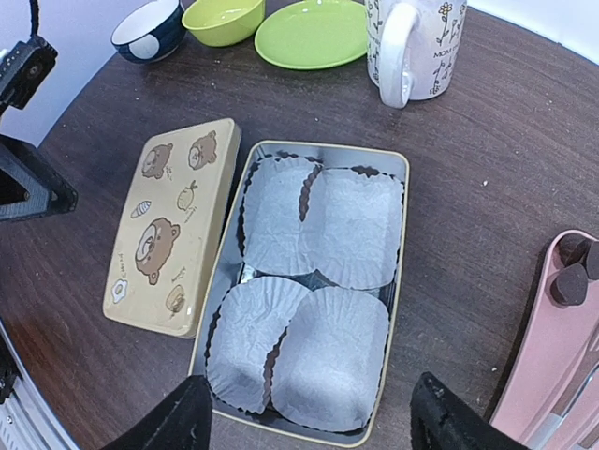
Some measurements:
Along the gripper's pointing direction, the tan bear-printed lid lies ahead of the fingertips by nineteen centimetres.
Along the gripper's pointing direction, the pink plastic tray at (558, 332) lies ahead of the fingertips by seven centimetres.
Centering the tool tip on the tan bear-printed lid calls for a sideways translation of twelve centimetres to the left.
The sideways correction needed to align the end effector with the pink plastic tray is twenty centimetres to the right.
